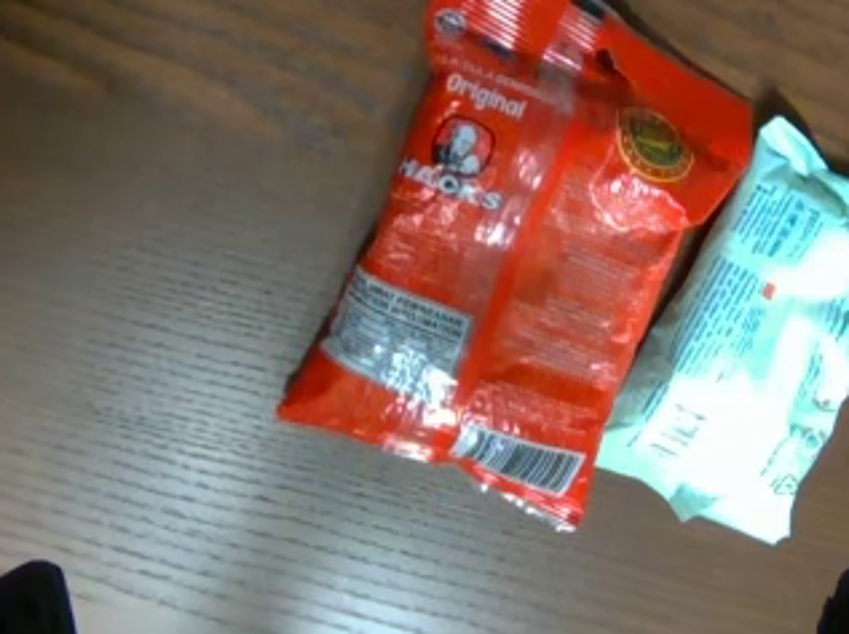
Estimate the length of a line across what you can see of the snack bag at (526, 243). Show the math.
True span ≈ 15.1 cm
Opposite edges: (442, 462), (614, 15)
Apparent span = sqrt((614 - 442)^2 + (462 - 15)^2) = 479 px
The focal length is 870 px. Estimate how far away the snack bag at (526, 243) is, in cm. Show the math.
Distance = focal length * true span / apparent span = 870 * 15.1 / 479 = 27.4 cm
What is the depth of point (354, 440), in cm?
30.9
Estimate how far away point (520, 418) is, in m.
0.277
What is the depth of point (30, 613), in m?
0.087
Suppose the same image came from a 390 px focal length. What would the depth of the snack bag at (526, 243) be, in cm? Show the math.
Distance = focal length * true span / apparent span = 390 * 15.1 / 479 = 12.3 cm
